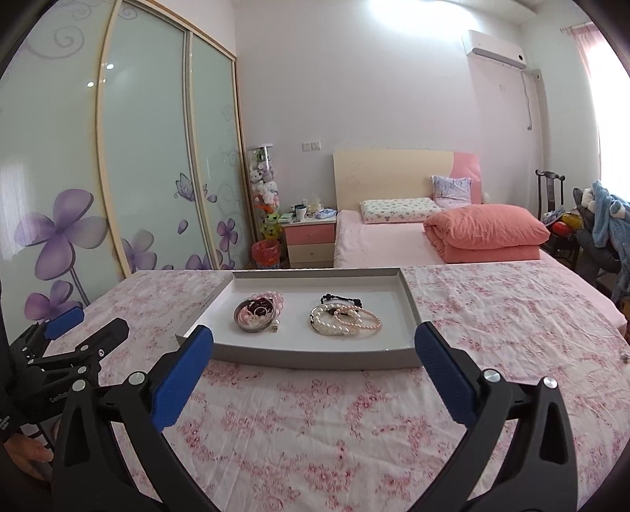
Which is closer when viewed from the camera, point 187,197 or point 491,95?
point 187,197

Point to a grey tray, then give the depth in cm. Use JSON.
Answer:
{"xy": [299, 357], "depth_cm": 25.6}

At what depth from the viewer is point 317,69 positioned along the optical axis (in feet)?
6.041

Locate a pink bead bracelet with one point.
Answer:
[272, 296]

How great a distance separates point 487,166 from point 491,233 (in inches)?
62.25

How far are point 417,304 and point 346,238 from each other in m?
1.270

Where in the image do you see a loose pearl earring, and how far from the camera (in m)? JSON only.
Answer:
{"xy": [275, 325], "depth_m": 0.348}

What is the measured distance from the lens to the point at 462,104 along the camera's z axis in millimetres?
1757

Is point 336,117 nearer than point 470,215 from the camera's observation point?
No

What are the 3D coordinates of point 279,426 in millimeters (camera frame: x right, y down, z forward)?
(-34, 168, 196)

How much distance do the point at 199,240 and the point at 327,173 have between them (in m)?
1.331

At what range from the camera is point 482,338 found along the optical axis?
26.1cm

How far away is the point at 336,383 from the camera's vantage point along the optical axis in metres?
0.244

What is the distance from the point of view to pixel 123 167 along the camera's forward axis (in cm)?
86.5

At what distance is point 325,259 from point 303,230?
32.4 centimetres

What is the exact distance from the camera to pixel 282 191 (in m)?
2.349

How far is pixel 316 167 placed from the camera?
222.9 centimetres

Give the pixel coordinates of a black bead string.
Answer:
(331,297)

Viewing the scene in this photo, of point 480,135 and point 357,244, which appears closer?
point 357,244

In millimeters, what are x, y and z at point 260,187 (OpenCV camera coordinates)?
(-501, -630, 2154)

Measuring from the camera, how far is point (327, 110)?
200.3 cm
